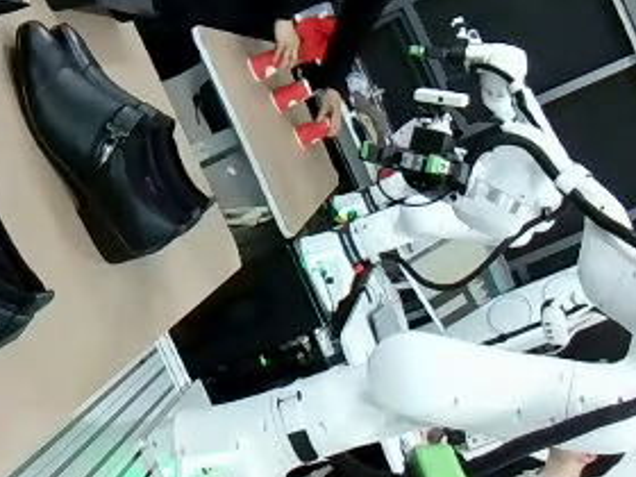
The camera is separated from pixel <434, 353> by 98.2 centimeters.
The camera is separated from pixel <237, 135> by 210.0 centimeters.
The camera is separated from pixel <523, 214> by 123.4 centimeters.
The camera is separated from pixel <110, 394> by 98.1 centimeters.
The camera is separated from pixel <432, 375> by 96.8 centimeters.
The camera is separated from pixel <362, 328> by 241.8 centimeters.
